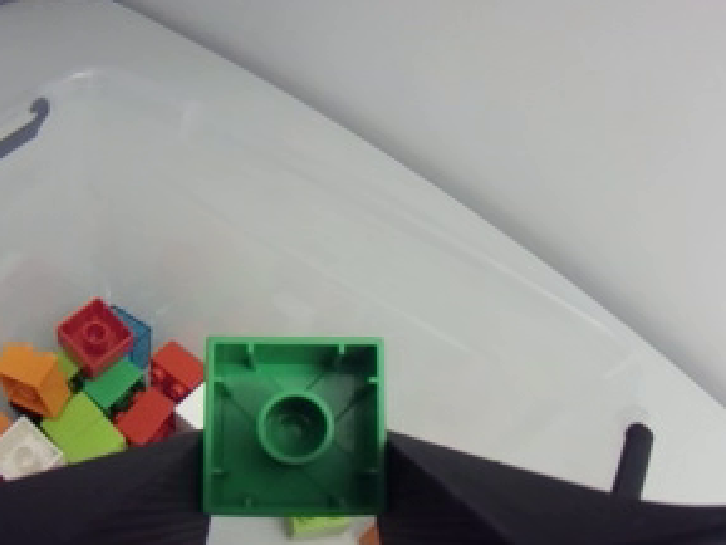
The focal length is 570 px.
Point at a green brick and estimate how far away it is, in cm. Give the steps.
Pixel: (292, 443)
Endpoints: (295, 340), (295, 516)
Apparent span = 516 - 340 = 176 px
Actual span: about 3.2 cm
Depth = focal length * actual span / apparent span = 570 * 3.2 / 176 = 10.4 cm
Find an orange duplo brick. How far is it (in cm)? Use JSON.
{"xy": [26, 370], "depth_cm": 26.0}
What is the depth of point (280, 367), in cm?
10.6
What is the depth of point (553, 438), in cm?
20.6
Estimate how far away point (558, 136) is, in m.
0.42
